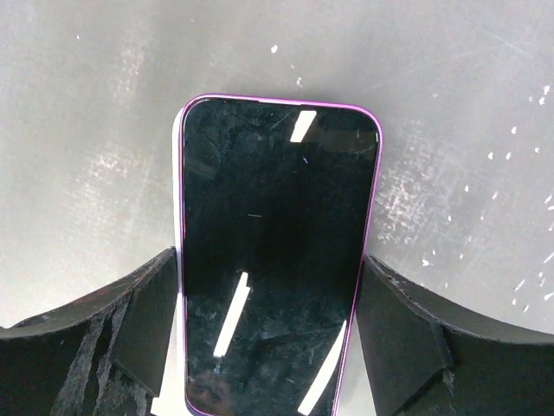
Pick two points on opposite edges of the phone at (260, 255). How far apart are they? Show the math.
Real size: about 7.3 cm
Opposite edges: (177, 255), (362, 255)
Size in the image = 362 - 177 = 185 px
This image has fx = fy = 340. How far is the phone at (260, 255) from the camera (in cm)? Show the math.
Depth = focal length * real size / size in the image = 340 * 7.3 / 185 = 13.4 cm
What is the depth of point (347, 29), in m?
0.131
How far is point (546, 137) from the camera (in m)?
0.134
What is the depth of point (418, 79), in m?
0.133
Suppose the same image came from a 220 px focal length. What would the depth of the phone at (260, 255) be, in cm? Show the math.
Depth = focal length * real size / size in the image = 220 * 7.3 / 185 = 8.7 cm
